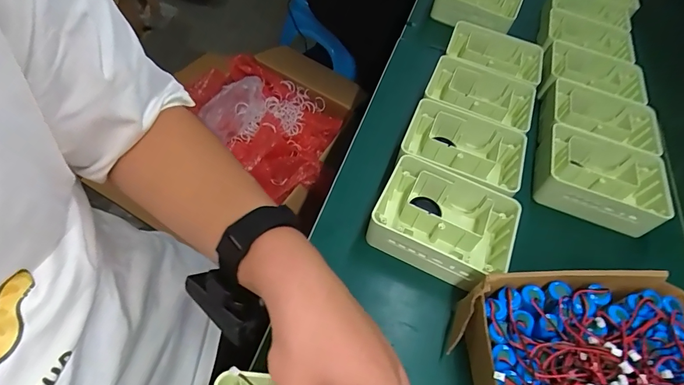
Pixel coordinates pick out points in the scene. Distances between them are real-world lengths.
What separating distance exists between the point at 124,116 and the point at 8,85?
0.083 meters

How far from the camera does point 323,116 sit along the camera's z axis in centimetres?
110.2

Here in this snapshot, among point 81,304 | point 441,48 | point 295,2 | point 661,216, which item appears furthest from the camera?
point 295,2

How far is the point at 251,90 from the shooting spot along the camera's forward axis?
3.434ft

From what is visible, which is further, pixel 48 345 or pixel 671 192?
pixel 671 192

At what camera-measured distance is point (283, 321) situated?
0.891 ft

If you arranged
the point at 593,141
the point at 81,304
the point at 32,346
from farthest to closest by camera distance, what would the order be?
the point at 593,141 → the point at 81,304 → the point at 32,346

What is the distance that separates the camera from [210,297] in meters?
0.315

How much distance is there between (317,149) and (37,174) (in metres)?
0.767

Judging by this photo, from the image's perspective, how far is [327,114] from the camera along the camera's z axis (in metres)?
1.129

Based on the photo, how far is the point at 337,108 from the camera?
1119 mm

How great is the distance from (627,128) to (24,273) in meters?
0.709

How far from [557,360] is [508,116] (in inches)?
14.67

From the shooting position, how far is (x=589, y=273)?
0.349m

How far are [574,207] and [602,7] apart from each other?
0.513 metres

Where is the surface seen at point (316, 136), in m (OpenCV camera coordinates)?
(-0.067, -0.143, 1.002)

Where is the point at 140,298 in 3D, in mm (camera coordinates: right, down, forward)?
(-196, 103, 380)

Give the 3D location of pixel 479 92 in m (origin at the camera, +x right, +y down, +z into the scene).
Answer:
(0.199, -0.145, 0.564)

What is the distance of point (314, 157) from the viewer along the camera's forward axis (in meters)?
0.979

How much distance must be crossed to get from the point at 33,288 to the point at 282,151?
0.699 metres

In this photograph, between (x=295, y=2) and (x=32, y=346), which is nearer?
(x=32, y=346)

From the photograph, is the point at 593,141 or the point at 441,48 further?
the point at 441,48

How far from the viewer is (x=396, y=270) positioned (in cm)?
43.9
